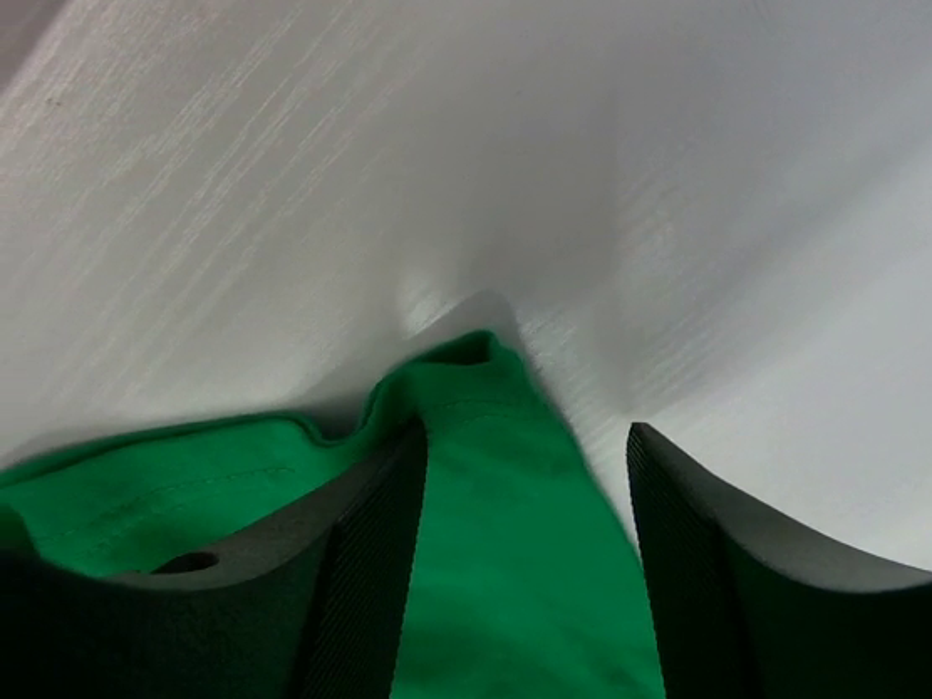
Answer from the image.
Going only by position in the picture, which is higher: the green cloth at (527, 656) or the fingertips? The fingertips.
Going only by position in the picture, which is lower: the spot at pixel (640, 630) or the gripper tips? The spot at pixel (640, 630).
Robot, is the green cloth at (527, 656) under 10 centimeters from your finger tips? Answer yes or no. Yes.
